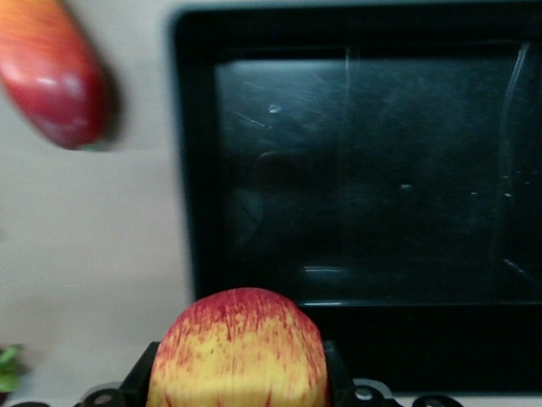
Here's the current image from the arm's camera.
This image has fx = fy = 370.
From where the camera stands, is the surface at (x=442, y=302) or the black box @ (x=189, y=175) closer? From the camera's viewpoint, the closer of the surface at (x=442, y=302) and the black box @ (x=189, y=175) is the black box @ (x=189, y=175).
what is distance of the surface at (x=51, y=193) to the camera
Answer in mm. The surface at (x=51, y=193) sits 318 mm from the camera.
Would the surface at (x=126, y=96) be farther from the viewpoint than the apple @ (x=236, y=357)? Yes
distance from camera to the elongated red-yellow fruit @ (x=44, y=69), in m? In this image, the depth of the elongated red-yellow fruit @ (x=44, y=69) is roughly 0.238 m.
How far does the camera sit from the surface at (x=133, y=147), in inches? Along the camera's viewing axis, the surface at (x=133, y=147) is 12.0 in out.
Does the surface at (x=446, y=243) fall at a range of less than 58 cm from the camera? Yes
